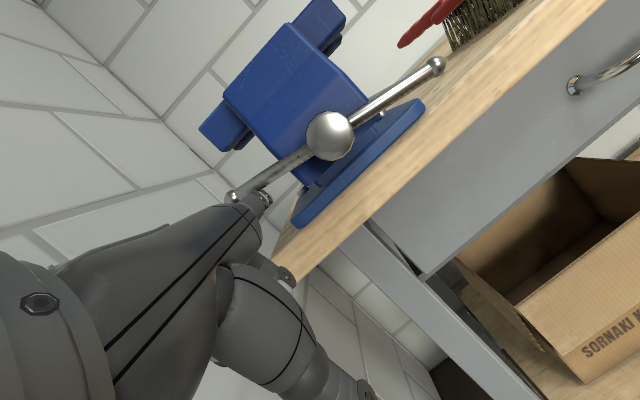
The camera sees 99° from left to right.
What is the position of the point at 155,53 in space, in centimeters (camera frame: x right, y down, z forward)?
(-50.4, -44.9, 83.6)

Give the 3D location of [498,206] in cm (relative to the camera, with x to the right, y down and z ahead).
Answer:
(20.8, 0.8, 31.8)

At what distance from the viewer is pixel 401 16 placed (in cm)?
81.5

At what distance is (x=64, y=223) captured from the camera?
0.370 metres

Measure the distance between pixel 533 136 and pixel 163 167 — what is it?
0.730m

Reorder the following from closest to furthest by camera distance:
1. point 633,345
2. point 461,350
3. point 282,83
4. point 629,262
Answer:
point 282,83
point 461,350
point 629,262
point 633,345

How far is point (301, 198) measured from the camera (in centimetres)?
33.8

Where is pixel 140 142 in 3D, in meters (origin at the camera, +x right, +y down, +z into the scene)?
(-0.449, -0.144, 0.683)

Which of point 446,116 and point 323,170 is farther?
point 446,116

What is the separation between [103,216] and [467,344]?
564mm

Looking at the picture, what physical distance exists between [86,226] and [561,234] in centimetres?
107.2

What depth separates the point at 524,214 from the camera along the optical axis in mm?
746

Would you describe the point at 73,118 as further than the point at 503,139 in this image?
Yes

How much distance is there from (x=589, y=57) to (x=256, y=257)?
0.388 meters

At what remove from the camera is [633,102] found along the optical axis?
293 millimetres

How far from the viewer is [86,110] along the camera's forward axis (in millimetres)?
606

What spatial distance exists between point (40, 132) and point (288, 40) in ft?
1.692

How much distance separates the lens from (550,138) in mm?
301

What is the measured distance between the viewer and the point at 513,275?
78.4 cm

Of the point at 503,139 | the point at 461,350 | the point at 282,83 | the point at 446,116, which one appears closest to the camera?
the point at 282,83

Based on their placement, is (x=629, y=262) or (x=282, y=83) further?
(x=629, y=262)

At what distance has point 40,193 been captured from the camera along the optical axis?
1.232 ft

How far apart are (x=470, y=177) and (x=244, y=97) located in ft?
0.842
